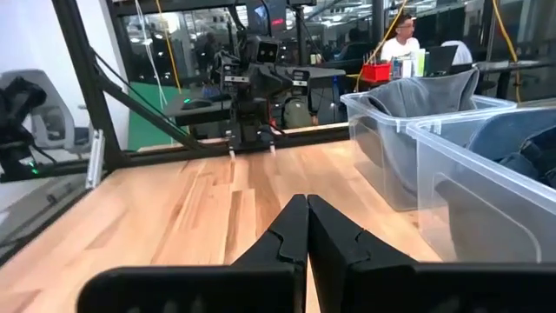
Between the point at (243, 73) and the point at (532, 164), the one lying at greater depth is the point at (243, 73).
The actual distance between the point at (48, 200) and the point at (123, 49) is close to 2.21 m.
Relative to the camera, the point at (532, 64) sits at a depth of 2.67 m.
Comparing how far the point at (48, 200) and the point at (20, 50) are from the camera, the nearer is the point at (48, 200).
The distance between the camera and the point at (123, 49) comes out to 2.36 m.
From where the picture was taken, the point at (12, 23) is about 1.88 m away.
